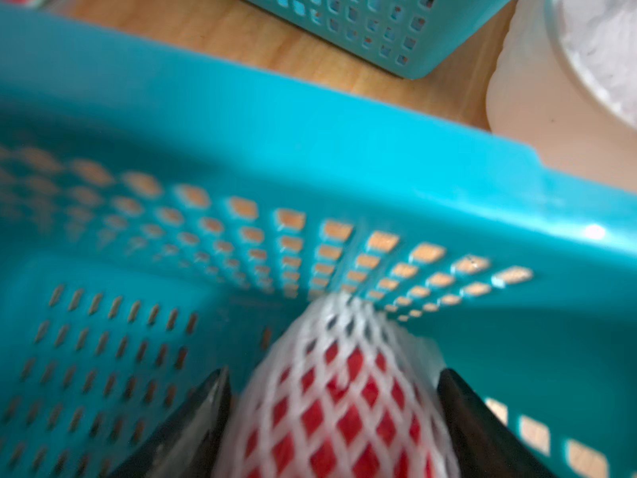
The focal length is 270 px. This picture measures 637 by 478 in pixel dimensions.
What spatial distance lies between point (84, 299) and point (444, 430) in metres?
0.155

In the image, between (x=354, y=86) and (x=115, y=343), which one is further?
(x=354, y=86)

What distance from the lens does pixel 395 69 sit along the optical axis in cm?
15.8

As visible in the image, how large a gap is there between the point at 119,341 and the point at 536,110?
0.229m

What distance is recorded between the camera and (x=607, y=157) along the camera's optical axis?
0.400ft

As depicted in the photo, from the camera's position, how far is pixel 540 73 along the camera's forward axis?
4.70 inches

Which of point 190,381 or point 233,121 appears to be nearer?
point 233,121

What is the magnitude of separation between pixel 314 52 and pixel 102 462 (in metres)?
0.219

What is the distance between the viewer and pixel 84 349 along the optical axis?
12.8 cm

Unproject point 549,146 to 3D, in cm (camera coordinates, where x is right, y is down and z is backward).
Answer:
(12.8, -4.8, -13.8)

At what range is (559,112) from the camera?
11.9 centimetres

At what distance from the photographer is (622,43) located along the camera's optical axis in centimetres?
8.8

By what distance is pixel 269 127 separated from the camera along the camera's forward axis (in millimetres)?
41

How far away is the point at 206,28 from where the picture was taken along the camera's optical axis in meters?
0.163

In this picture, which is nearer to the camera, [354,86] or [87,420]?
[87,420]

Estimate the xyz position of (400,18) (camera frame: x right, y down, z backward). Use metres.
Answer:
(0.041, -0.102, -0.128)

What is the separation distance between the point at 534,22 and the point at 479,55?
0.052 m

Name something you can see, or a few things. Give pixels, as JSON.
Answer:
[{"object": "netted apple", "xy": [346, 418]}, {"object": "teal basket", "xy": [320, 165]}]
